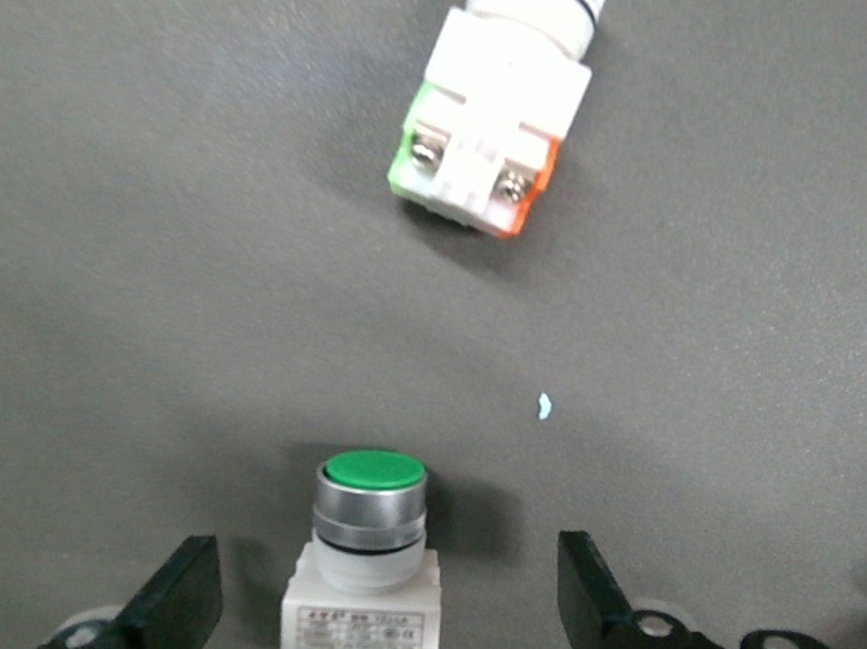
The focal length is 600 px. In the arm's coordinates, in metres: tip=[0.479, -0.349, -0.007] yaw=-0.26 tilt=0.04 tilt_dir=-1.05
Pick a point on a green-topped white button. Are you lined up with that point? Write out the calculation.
Green-topped white button: pixel (371, 571)
Spot straight below the gripper: (391, 574)
Gap right in the image ≈ -0.004 m
Gap up in the image ≈ 0.014 m
Image right, in the arm's axes = (cos(yaw), sin(yaw)) = (cos(-0.26), sin(-0.26)) = (0.966, -0.257)
Image up, in the arm's axes = (-sin(yaw), cos(yaw)) = (0.257, 0.966)
Move = gap right × image right + gap up × image up = -0.004 × (0.966, -0.257) + 0.014 × (0.257, 0.966) = (0.000, 0.015) m
Goal = tip + move = (0.479, -0.349) + (0.000, 0.015) = (0.479, -0.334) m
Distance to move = √(0.000² + 0.015²) = 0.015 m
Lined up (within 0.02 m)? 0.015 < 0.02, so yes
